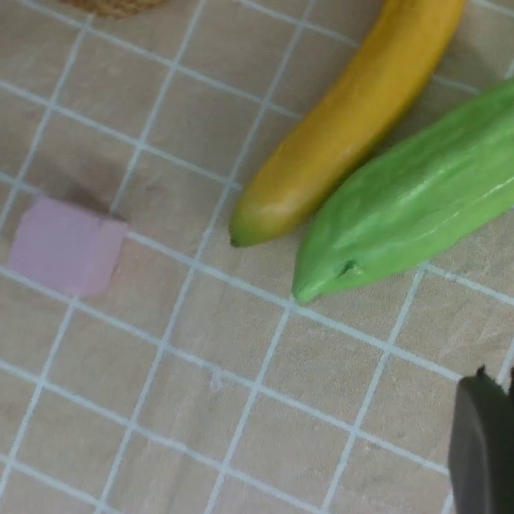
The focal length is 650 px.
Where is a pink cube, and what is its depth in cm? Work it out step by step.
Pixel: (66, 245)
Endpoints: (17, 230), (114, 264)
Size in the image = √((114 − 17)² + (264 − 230)²) = 103 px
Actual size ≈ 4.5 cm
Depth = focal length × actual size ÷ size in the image = 650 × 4.5 ÷ 103 = 28.4 cm
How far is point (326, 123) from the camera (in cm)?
28.2
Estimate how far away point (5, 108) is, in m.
0.33
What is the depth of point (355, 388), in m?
0.30
